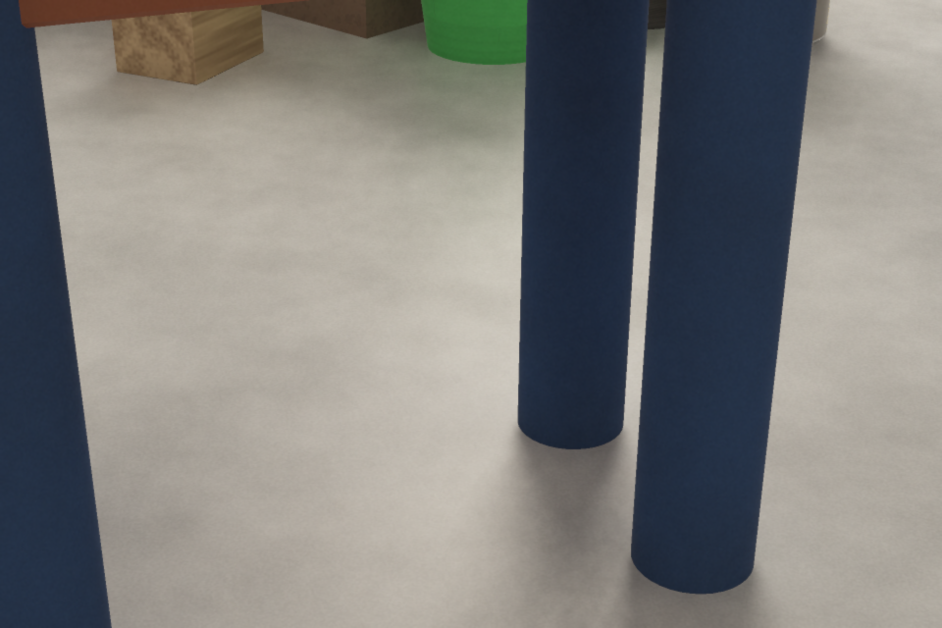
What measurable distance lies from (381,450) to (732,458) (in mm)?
103

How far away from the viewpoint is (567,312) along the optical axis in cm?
36.6

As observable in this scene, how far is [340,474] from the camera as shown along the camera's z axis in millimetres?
372

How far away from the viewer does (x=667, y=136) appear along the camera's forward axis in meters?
0.291

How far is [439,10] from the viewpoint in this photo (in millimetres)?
667

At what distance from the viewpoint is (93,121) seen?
60.1 centimetres

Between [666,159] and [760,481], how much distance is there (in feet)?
0.256

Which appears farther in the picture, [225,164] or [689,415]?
[225,164]

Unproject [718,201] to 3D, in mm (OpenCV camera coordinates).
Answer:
(48, -22, 288)

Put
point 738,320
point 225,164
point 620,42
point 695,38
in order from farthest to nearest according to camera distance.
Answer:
point 225,164, point 620,42, point 738,320, point 695,38

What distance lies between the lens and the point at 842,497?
36.4cm

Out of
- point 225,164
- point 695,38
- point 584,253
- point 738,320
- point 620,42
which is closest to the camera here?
point 695,38

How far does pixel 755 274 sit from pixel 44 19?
14.3cm

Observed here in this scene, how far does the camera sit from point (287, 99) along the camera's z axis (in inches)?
24.66

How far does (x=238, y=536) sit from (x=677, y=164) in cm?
13.7

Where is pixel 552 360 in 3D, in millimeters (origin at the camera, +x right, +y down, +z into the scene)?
(20, 12, 373)

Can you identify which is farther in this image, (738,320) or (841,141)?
(841,141)

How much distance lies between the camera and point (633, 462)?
377 mm

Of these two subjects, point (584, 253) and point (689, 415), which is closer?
point (689, 415)

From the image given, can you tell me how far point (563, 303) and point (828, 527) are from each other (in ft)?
0.269

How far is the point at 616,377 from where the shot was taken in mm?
379

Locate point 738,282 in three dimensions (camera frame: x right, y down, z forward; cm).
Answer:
(5.3, -0.6, 29.6)

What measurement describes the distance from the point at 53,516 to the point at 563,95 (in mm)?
150
